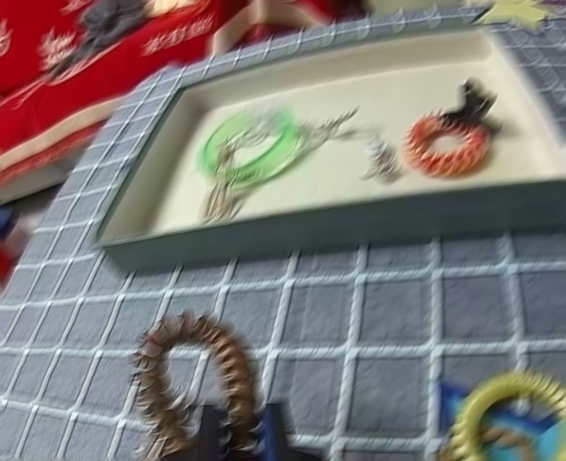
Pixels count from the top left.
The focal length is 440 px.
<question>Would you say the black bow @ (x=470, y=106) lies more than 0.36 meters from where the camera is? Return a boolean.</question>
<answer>false</answer>
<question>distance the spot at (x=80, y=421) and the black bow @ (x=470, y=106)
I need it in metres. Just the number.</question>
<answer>0.301</answer>
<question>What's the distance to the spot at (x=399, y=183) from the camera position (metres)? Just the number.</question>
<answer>0.257</answer>
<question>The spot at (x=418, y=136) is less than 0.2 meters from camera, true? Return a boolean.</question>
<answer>false</answer>
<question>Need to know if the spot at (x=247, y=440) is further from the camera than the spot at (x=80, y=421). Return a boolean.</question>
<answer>false</answer>
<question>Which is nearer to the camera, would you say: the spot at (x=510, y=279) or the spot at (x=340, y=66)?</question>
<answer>spot at (x=510, y=279)</answer>
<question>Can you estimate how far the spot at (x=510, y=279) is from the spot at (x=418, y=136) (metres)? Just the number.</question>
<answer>0.113</answer>
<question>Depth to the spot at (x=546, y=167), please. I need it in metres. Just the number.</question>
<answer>0.231</answer>
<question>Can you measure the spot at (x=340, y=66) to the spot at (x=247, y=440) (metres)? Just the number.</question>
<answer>0.335</answer>
